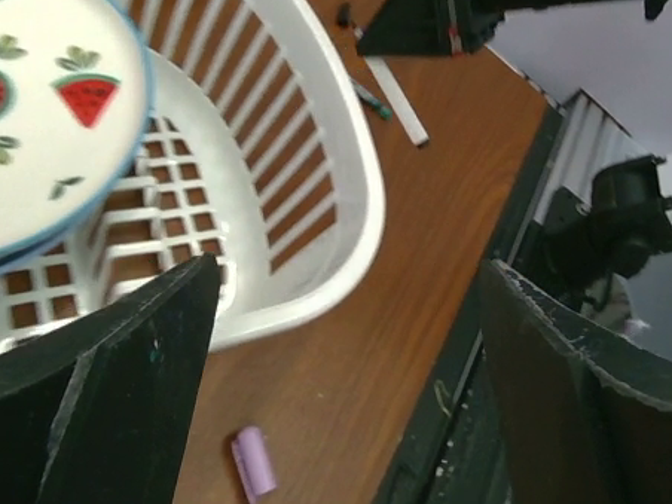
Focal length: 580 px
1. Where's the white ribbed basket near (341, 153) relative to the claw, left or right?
left
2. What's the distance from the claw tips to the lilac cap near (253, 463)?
27.2 centimetres
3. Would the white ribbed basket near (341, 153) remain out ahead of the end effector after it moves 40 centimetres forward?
nope
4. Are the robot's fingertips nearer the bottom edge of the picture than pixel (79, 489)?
nope
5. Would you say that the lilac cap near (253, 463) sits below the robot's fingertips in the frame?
yep
